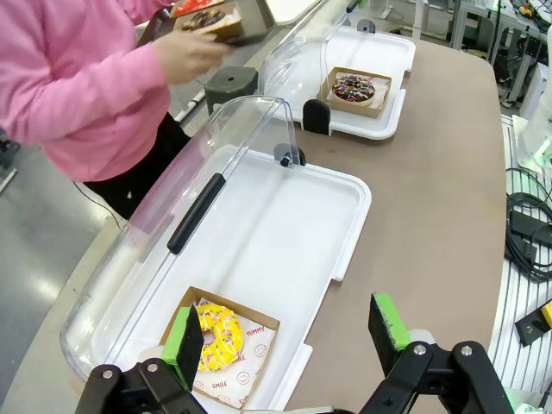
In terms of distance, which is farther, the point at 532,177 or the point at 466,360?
the point at 532,177

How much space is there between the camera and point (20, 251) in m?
1.704

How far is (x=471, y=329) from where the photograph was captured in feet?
1.207

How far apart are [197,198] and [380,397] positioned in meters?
0.264

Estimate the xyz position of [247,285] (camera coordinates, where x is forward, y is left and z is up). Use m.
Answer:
(0.452, 0.041, -0.110)

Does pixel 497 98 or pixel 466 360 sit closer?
pixel 466 360

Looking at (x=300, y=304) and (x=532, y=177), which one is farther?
(x=532, y=177)

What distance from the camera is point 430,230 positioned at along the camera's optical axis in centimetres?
46.5

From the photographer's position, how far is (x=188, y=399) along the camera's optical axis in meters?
0.074

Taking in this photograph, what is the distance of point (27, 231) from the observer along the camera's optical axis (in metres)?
1.794

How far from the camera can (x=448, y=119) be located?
59.8 cm

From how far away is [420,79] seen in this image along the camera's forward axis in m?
0.685

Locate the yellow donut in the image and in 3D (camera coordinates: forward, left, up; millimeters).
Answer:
[222, 337], at (380, 69, -165)

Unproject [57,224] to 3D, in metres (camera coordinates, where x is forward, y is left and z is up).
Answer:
(1.787, 1.504, -0.095)

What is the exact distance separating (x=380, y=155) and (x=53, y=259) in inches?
78.69

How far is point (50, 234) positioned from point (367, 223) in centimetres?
211.8

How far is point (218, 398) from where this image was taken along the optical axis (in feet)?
1.161

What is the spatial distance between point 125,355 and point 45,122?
375 millimetres
